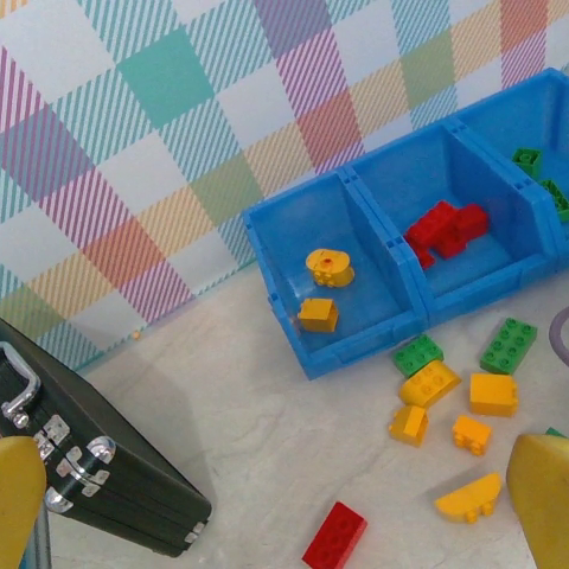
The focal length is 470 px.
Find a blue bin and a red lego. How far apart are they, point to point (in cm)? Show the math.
Blue bin: at (323, 213), depth: about 65.8 cm
Red lego: at (471, 218), depth: about 59.9 cm
Gap across the image: about 18.6 cm
Depth gap = 65.8 - 59.9 = 5.9 cm
Total distance = sqrt(gap across the image^2 + depth gap^2) = sqrt(18.6^2 + 5.9^2) = 19.5 cm
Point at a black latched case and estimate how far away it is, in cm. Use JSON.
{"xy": [113, 483], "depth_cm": 37.3}
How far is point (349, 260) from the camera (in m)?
0.630
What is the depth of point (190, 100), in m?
0.578
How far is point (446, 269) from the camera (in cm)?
60.3
